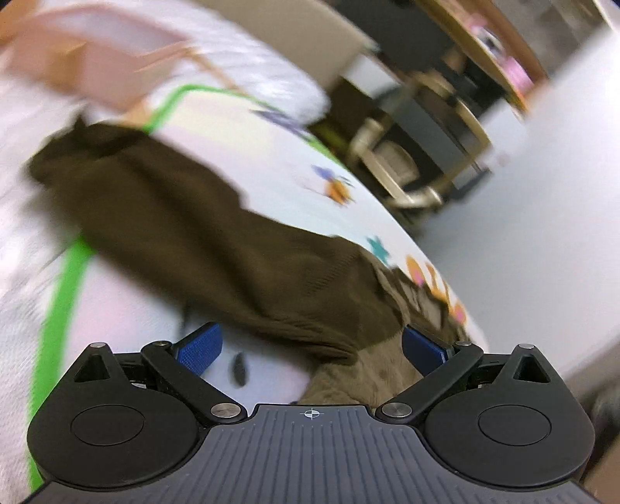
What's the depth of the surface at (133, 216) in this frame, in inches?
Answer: 6.5 in.
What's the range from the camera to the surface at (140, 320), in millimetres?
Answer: 141 mm.
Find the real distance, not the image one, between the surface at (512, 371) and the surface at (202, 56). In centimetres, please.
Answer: 69.2 cm.
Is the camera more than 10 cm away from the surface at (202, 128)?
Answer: Yes.
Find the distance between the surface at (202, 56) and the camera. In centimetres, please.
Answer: 48.8 cm.
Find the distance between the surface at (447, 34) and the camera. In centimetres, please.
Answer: 120.6 cm.
